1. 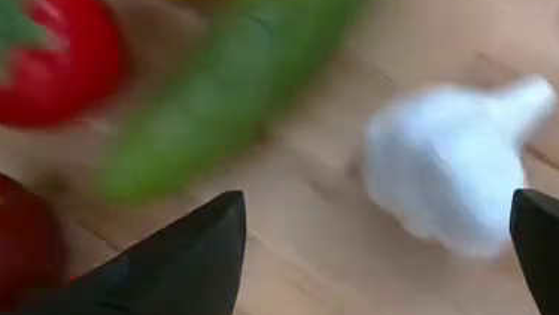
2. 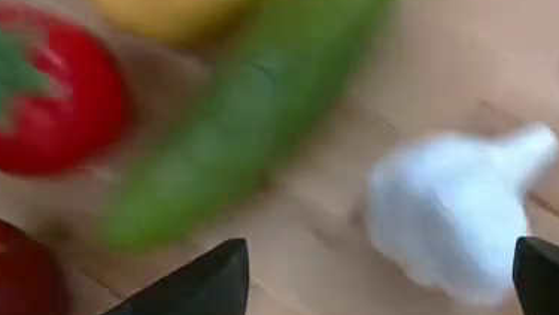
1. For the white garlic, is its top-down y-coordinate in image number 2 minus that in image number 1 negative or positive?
positive
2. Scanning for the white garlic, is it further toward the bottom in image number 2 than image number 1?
yes
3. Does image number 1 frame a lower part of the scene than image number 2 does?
yes
